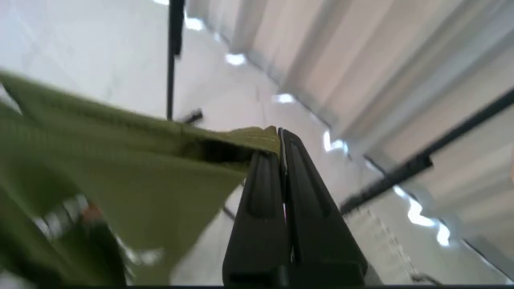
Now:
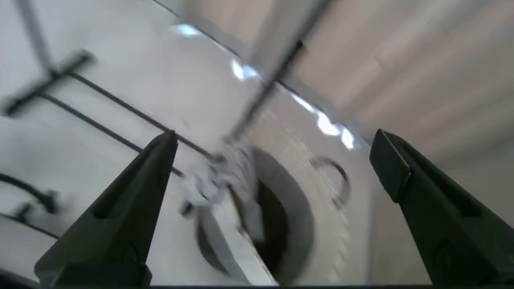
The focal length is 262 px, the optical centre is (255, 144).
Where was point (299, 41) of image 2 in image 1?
[426, 157]
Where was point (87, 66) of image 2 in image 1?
[198, 123]
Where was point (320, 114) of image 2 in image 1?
[411, 201]
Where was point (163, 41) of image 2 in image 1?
[263, 107]
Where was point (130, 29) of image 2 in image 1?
[237, 93]
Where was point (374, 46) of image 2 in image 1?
[495, 145]
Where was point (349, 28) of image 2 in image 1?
[464, 122]
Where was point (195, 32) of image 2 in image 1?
[292, 101]
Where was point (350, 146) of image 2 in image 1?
[447, 247]
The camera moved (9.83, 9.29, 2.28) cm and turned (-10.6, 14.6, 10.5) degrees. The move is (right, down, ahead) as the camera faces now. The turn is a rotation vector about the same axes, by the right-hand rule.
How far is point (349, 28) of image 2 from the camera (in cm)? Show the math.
Match in image 1: (464, 122)
Lens distortion: small
With the camera's turn undone = (464, 122) rotated by (10.6, -14.6, -10.5) degrees = (367, 50)
Parallax in y = 50 - 28 = 22 px
Pixels from centre = 50 - 144 = -94 px
Depth = (focal length · move down - pixels from centre · move ahead) / parallax = (262 · 9.29 - (-94) · 2.28) / 22 = (2433.98 - (-214.32)) / 22 = 2648.3 / 22 = 120.4 cm
